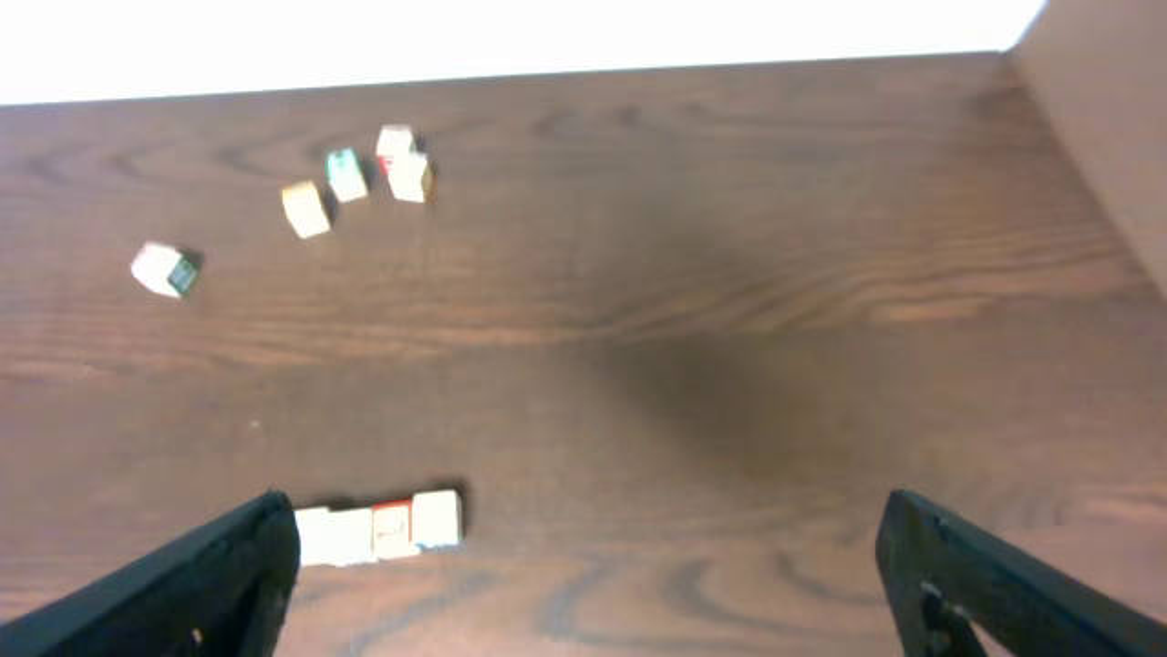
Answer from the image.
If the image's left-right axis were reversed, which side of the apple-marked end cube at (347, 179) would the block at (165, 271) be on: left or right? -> Right.
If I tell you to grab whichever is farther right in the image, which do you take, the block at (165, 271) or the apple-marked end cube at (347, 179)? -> The apple-marked end cube.
